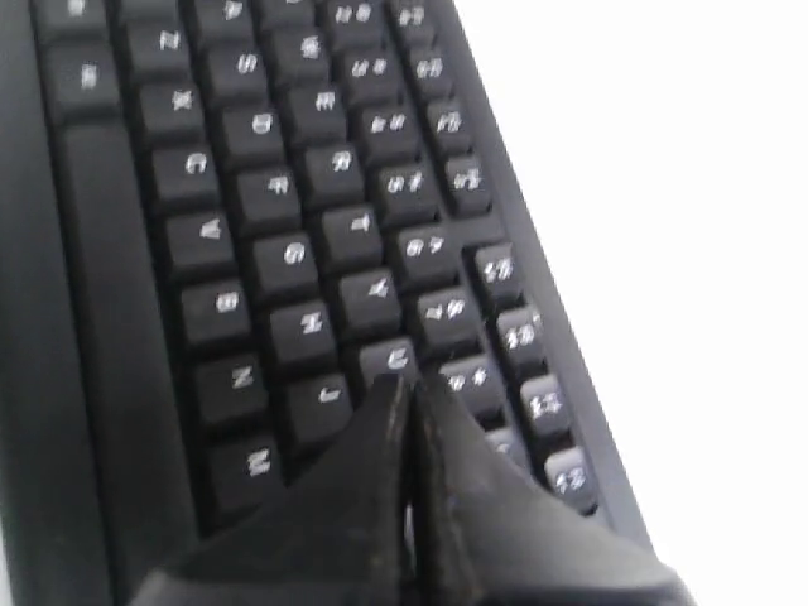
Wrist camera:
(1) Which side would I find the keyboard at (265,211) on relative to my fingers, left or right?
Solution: left
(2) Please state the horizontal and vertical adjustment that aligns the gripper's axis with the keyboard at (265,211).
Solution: left 0.037m, then up 0.033m
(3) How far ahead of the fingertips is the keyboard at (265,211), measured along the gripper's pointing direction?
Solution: 0.059m
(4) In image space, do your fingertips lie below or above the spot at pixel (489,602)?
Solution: above
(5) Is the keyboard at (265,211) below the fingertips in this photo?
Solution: no
